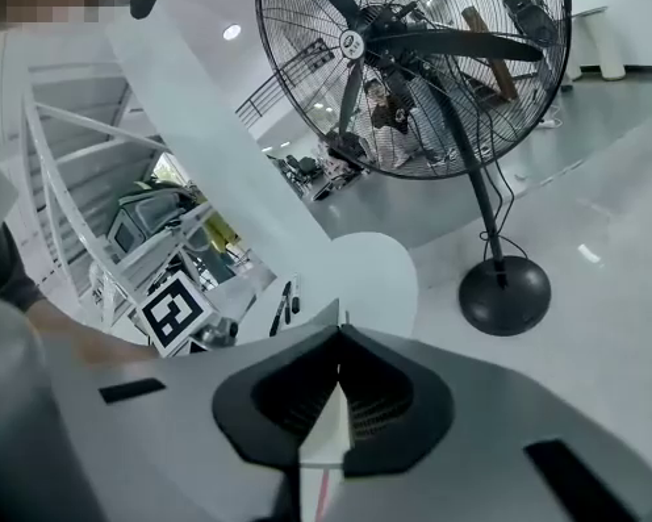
For the spot at 463,232 and the spot at 225,307, whose distance to the camera is larger? The spot at 225,307 is further.
depth of the spot at 458,267
Answer in centimetres. That's 88.2cm.
Is the spot at 479,130 less than 18cm from the camera? No.
What depth does the camera see the spot at 235,229 at? Answer in centimetres. 78.7cm, roughly.
What's the camera depth reading for the spot at 443,295? Answer in centimetres. I'd estimate 91.9cm.
Camera distance of the spot at 480,291? Answer in centimetres. It's 75.3cm away.
